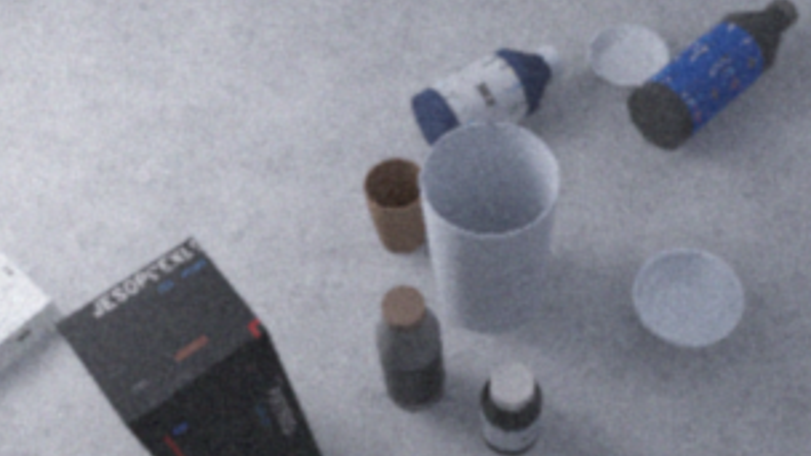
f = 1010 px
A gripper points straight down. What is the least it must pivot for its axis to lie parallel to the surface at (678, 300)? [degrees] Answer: 90°.
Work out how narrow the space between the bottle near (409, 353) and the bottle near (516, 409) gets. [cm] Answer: 3.6 cm.
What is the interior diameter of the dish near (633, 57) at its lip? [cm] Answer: 7.2 cm.
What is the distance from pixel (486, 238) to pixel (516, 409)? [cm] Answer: 12.1 cm.
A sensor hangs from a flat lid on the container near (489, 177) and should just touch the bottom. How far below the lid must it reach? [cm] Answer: 15.5 cm.
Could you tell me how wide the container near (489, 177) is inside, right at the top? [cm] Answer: 9.4 cm.
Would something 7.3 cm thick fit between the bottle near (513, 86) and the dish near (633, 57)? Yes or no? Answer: No.
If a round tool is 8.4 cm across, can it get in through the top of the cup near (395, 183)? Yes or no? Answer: No.
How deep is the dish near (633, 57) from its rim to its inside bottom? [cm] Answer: 1.2 cm.
